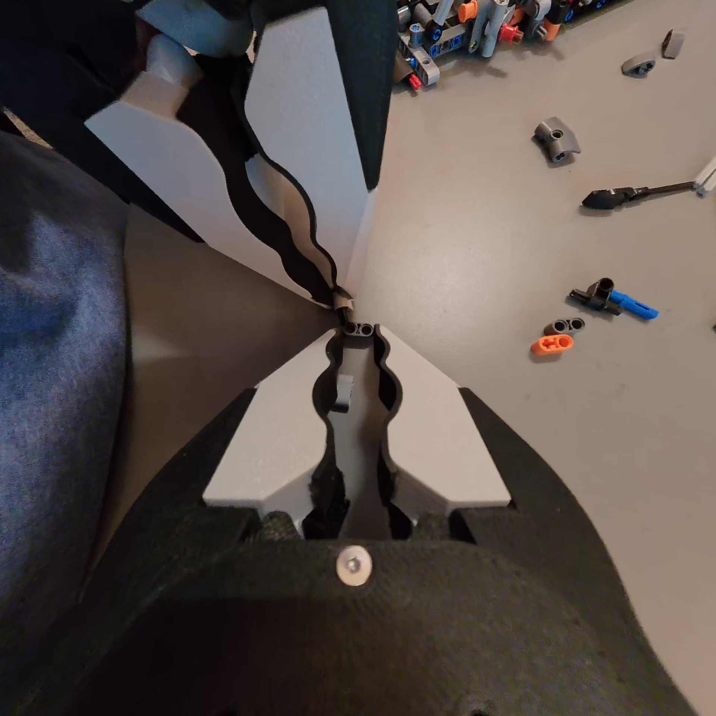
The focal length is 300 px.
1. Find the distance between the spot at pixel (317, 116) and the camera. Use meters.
approx. 0.074 m
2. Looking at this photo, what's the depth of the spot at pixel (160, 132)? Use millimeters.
approx. 76 mm
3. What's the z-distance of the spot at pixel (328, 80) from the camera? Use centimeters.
approx. 6.8 cm
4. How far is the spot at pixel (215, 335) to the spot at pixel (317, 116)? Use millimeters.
approx. 119 mm
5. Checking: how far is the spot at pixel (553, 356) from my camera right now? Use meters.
approx. 0.148 m
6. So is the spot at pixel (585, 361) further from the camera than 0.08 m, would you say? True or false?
true
